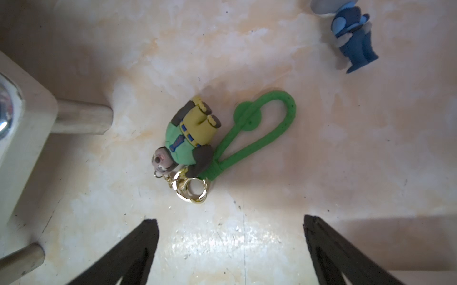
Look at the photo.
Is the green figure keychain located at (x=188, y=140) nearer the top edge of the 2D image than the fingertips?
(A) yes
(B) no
A
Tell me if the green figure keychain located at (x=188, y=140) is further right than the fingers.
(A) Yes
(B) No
B
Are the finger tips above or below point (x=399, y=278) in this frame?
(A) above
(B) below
A
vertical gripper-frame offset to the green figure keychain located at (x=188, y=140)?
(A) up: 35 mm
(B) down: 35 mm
A
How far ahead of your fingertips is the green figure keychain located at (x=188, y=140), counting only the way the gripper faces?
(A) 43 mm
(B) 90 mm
A
